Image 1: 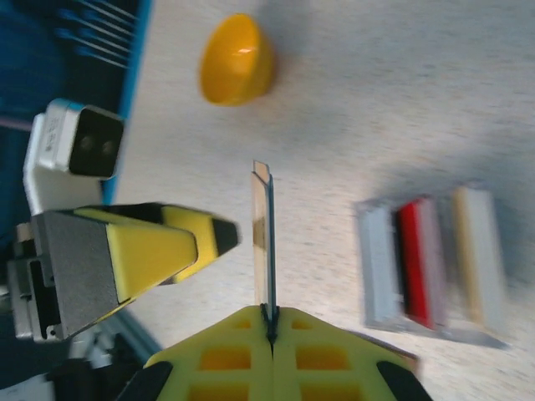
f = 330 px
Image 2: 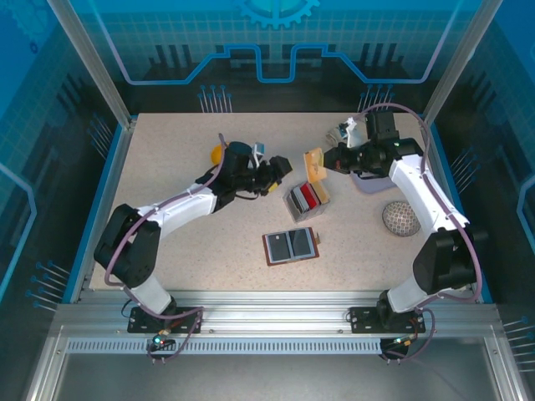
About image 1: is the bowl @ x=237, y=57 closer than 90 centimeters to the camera yes
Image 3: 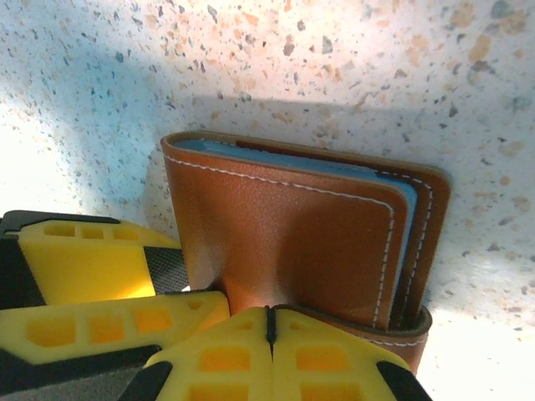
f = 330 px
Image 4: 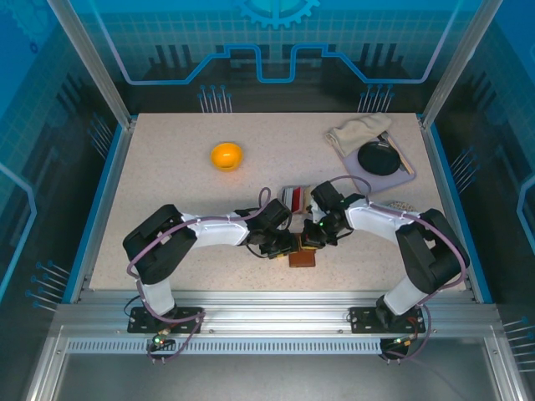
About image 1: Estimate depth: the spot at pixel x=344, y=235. approx. 33.3 centimeters
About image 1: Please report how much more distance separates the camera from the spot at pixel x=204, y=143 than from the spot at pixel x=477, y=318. approx. 31.4 centimeters
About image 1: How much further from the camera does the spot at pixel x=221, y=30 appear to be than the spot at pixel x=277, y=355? approx. 35.5 centimeters
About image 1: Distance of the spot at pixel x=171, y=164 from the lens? approx. 57.0 centimeters
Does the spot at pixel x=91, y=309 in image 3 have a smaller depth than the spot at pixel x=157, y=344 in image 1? yes
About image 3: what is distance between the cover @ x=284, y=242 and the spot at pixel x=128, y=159 approx. 8.0 centimeters
